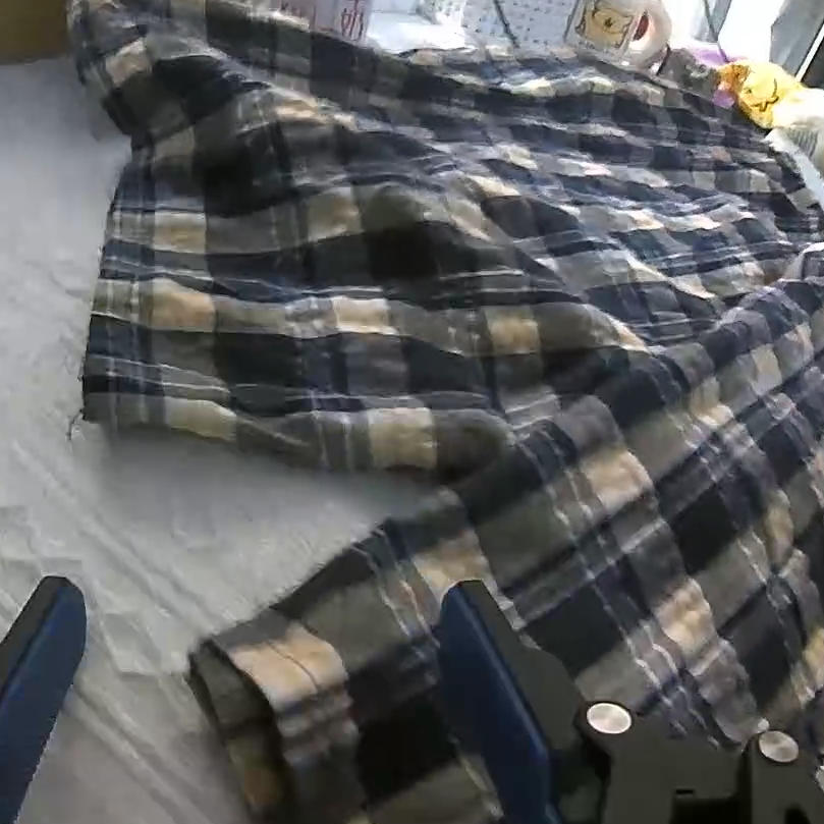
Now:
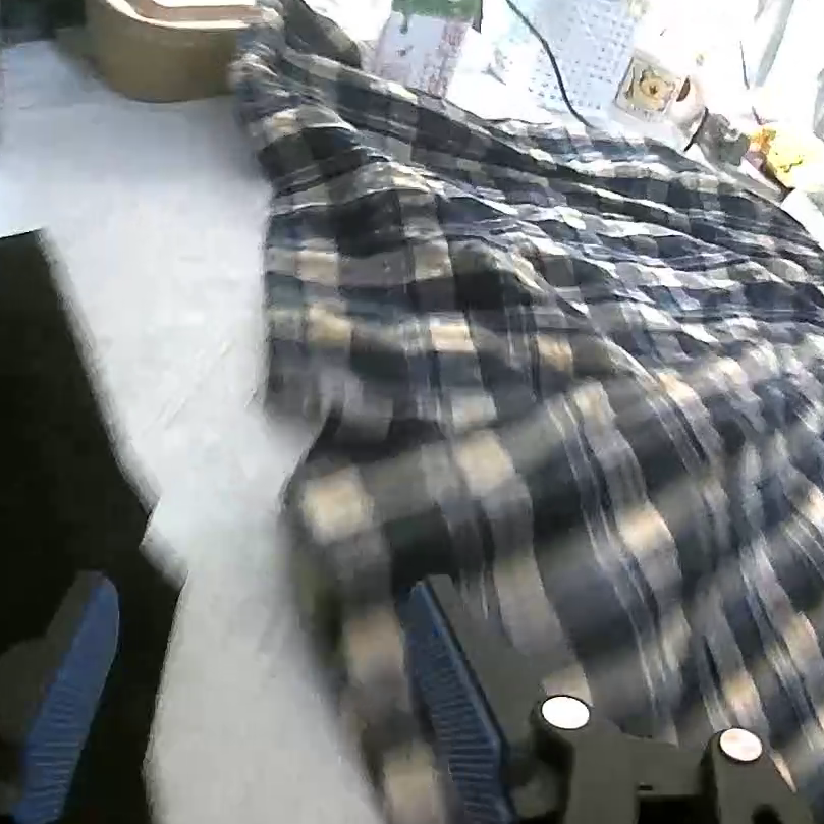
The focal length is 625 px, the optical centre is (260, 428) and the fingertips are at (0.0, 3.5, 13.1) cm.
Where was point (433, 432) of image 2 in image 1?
[337, 456]
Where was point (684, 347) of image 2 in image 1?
[682, 305]
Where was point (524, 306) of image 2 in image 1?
[466, 268]
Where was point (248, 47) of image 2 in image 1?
out of view
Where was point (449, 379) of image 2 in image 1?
[360, 377]
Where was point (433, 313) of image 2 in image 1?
[336, 285]
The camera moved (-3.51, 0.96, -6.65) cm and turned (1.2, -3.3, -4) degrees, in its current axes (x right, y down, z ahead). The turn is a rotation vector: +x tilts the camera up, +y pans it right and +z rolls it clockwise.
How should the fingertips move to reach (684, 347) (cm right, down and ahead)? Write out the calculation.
Match in image 1: (682, 305)
Lens distortion: too large to triangulate
Estimated depth: about 26.0 cm
Right of the camera: about 21.4 cm
Down from the camera: about -4.1 cm
From the fingertips = (right, down, depth) - fingertips = (21.4, -4.1, 26.0) - (0.0, 3.5, 13.1) = (21.4, -7.6, 12.9) cm
Between the fingers? no
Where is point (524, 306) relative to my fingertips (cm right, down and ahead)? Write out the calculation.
Match in image 1: (466, 268)
Lens distortion: too large to triangulate
Estimated depth: about 24.0 cm
Right of the camera: about 11.0 cm
Down from the camera: about -5.1 cm
From the fingertips = (right, down, depth) - fingertips = (11.0, -5.1, 24.0) - (0.0, 3.5, 13.1) = (11.0, -8.6, 10.9) cm
Between the fingers? no
